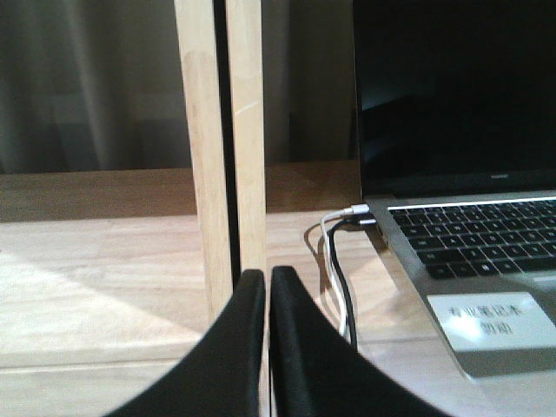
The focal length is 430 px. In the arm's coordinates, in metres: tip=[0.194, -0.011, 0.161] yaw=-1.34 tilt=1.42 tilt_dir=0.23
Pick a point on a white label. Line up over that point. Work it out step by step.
White label: pixel (497, 321)
Going straight down, the gripper lands: below the picture
Gap right in the picture ~ 0.164 m
Gap up in the picture ~ 0.127 m
Picture right, in the arm's axes = (cos(yaw), sin(yaw)) = (cos(-1.34), sin(-1.34)) = (0.229, -0.973)
Picture up, in the arm's axes = (-sin(yaw), cos(yaw)) = (0.973, 0.229)
Move = gap right * picture right + gap up * picture up = 0.164 * (0.229, -0.973) + 0.127 * (0.973, 0.229) = (0.161, -0.130) m
New position = tip + move = (0.194, -0.011) + (0.161, -0.130) = (0.355, -0.141) m
Length of the move = sqrt(0.161**2 + (-0.130)**2) = 0.207 m
Lined up already (within 0.02 m)? 0.207 >= 0.02, so no
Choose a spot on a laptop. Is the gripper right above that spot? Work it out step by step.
Laptop: pixel (456, 74)
Going straight down, the gripper lands: below the picture
Gap right in the picture ~ 0.206 m
Gap up in the picture ~ 0.367 m
Picture right, in the arm's axes = (cos(yaw), sin(yaw)) = (cos(-1.34), sin(-1.34)) = (0.229, -0.973)
Picture up, in the arm's axes = (-sin(yaw), cos(yaw)) = (0.973, 0.229)
Move = gap right * picture right + gap up * picture up = 0.206 * (0.229, -0.973) + 0.367 * (0.973, 0.229) = (0.404, -0.116) m
New position = tip + move = (0.194, -0.011) + (0.404, -0.116) = (0.598, -0.127) m
Length of the move = sqrt(0.404**2 + (-0.116)**2) = 0.420 m
Lined up (within 0.02 m)? 0.420 >= 0.02, so no
